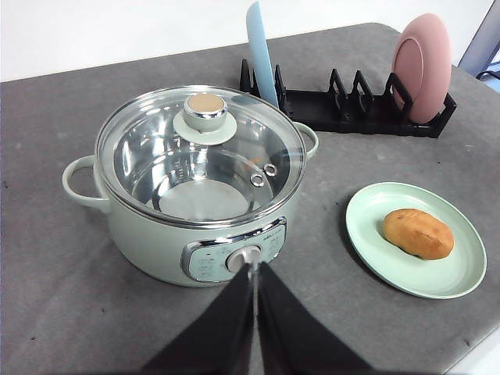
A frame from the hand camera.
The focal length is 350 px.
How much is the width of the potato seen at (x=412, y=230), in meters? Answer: around 0.061 m
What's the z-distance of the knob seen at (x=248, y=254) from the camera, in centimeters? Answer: around 36.7 cm
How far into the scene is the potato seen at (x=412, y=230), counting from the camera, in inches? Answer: around 19.4 in
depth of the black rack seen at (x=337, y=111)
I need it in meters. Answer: around 0.714 m
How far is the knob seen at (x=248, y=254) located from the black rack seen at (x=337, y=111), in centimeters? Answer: around 44.5 cm
